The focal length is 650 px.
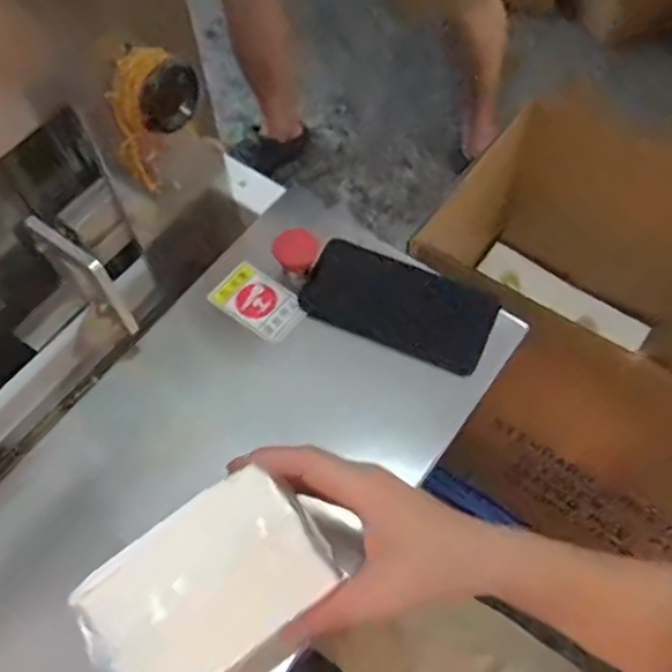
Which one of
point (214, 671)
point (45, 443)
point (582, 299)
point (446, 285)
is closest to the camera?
point (214, 671)

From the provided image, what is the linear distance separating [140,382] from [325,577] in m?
0.426

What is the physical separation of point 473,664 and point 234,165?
53.6 centimetres

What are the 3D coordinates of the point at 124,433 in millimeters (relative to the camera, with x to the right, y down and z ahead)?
(-231, 107, 705)

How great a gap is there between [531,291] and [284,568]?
0.702 m

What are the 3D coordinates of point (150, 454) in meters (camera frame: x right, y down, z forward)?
(-0.204, 0.130, 0.713)

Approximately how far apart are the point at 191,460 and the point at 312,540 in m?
0.411

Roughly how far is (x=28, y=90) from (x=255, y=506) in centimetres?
51.9

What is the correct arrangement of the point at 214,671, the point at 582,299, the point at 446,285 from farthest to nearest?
the point at 582,299 → the point at 446,285 → the point at 214,671

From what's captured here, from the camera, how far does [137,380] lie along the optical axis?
698mm

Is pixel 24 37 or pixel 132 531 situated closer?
pixel 24 37

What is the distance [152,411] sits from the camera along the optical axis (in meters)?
0.706

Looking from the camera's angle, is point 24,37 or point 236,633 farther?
point 24,37

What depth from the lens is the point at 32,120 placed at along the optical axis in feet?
2.158

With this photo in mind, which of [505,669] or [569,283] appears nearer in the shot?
[505,669]

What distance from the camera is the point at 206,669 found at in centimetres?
31.9

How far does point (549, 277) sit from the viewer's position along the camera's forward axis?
94.1cm

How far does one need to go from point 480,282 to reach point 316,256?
0.160m

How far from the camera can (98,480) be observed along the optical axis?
0.704 metres

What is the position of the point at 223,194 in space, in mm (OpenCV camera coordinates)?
(-107, -135, 623)

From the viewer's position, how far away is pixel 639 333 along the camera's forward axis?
35.88 inches

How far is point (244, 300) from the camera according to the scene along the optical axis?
57.1 cm

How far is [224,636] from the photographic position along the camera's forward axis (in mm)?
327
